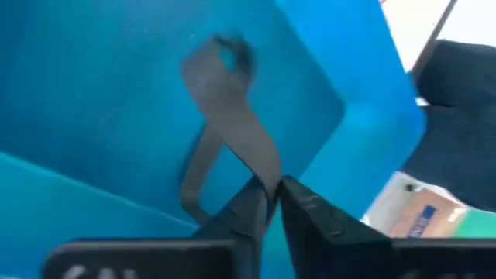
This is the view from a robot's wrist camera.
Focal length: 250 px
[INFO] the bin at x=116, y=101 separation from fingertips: 9.7 centimeters
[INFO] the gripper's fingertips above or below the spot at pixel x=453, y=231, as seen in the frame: above
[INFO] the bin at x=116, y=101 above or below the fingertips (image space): above
